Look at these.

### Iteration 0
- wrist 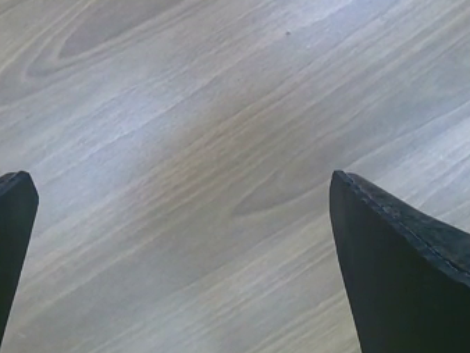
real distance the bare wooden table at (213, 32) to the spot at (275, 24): 1.6 in
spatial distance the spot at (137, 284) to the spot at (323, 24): 8.0 in

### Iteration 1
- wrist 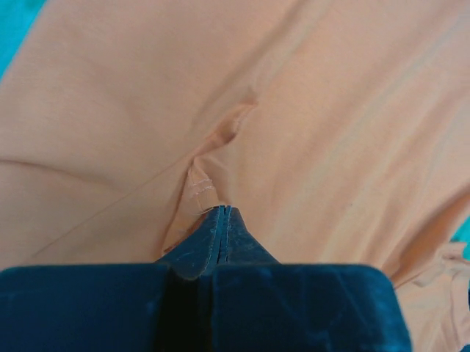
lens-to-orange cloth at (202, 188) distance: 6.4 in
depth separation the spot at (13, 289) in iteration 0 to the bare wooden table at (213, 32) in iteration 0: 8.1 in
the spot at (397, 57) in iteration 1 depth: 7.3 in
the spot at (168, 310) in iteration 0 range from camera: 14.0 in
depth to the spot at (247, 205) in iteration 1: 7.0 in
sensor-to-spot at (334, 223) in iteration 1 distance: 7.9 in
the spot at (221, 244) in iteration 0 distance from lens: 13.9 in
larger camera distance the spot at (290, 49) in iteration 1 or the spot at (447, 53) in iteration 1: the spot at (447, 53) in iteration 1
